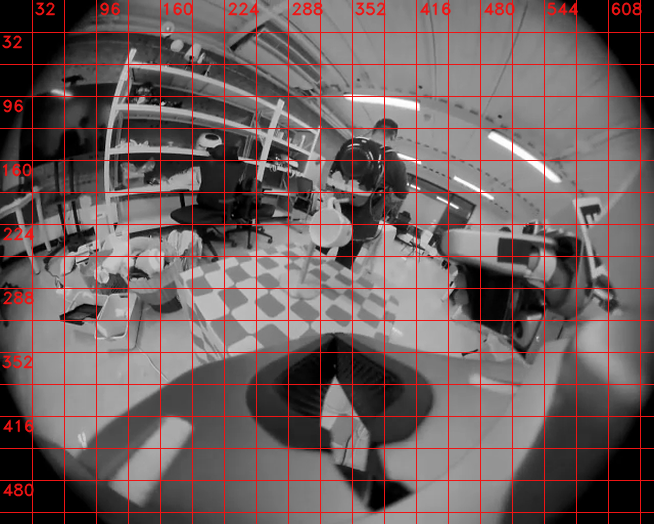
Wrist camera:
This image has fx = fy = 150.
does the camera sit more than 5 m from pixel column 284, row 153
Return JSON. {"value": false}
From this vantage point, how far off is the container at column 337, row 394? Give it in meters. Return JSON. {"value_m": 0.27}
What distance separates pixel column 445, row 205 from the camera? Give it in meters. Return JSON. {"value_m": 4.57}
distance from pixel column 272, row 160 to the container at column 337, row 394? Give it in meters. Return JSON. {"value_m": 2.83}
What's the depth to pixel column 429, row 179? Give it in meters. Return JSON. {"value_m": 4.54}
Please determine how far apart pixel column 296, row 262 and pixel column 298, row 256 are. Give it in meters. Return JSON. {"value_m": 0.06}
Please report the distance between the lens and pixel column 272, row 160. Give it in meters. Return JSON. {"value_m": 2.14}
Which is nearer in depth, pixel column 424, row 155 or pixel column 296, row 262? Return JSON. {"value": "pixel column 296, row 262"}
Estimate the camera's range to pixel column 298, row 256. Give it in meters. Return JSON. {"value_m": 0.73}
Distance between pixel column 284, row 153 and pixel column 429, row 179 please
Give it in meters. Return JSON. {"value_m": 4.92}
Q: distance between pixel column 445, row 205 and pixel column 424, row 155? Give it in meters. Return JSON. {"value_m": 2.37}
